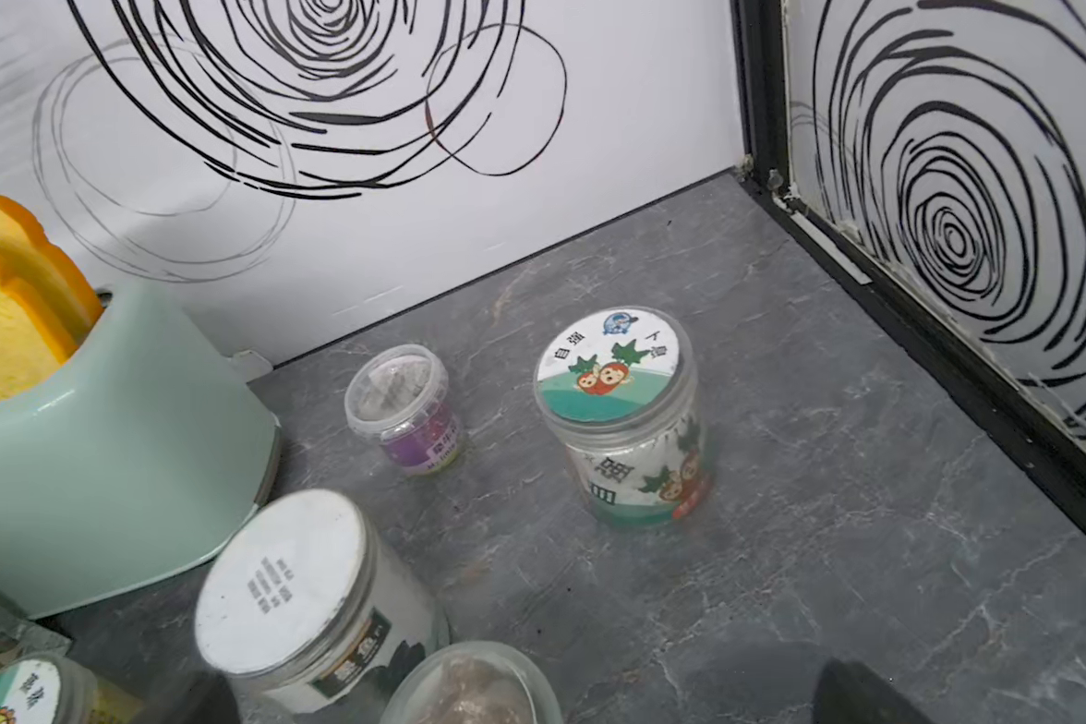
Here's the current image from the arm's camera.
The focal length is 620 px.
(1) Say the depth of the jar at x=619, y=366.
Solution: I'd say 31.5 cm.
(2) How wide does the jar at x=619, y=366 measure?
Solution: About 7.1 cm.
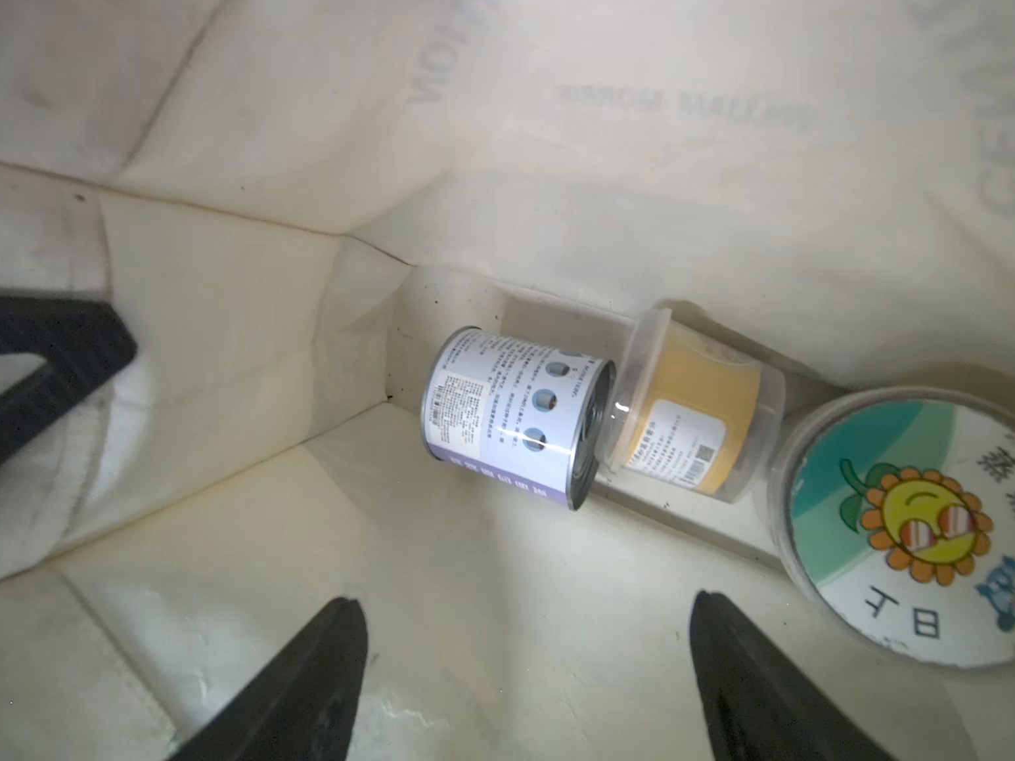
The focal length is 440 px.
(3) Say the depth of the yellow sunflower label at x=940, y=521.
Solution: I'd say 14.3 cm.
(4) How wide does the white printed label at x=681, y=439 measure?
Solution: About 3.0 cm.
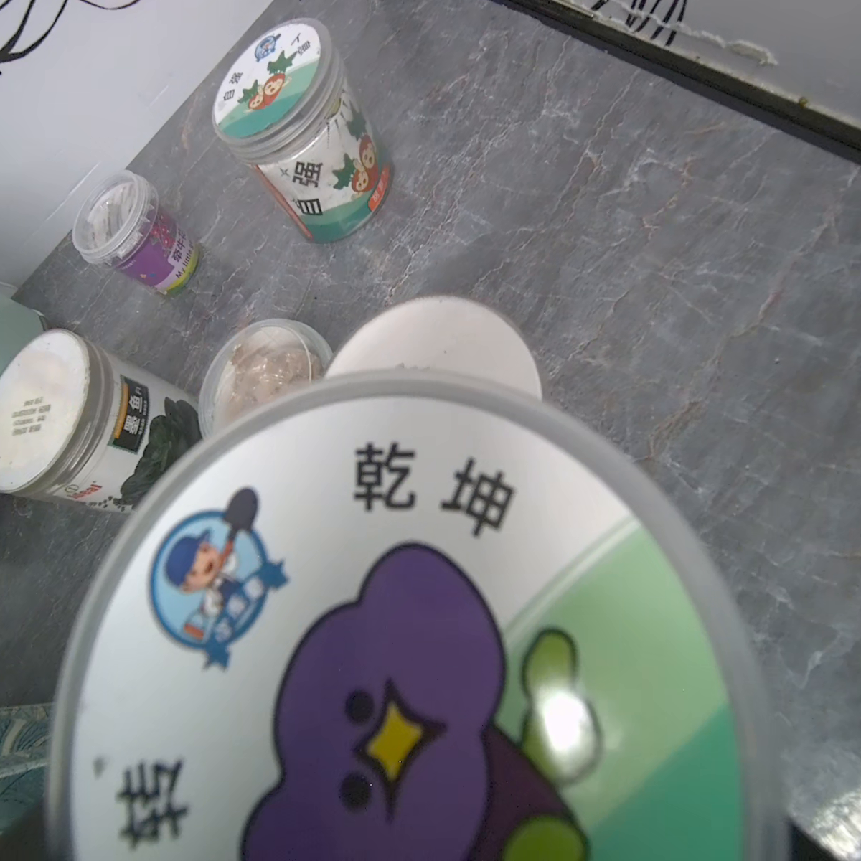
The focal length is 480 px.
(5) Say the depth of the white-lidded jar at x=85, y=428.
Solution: I'd say 23.9 cm.
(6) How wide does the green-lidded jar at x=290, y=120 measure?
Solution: About 7.3 cm.
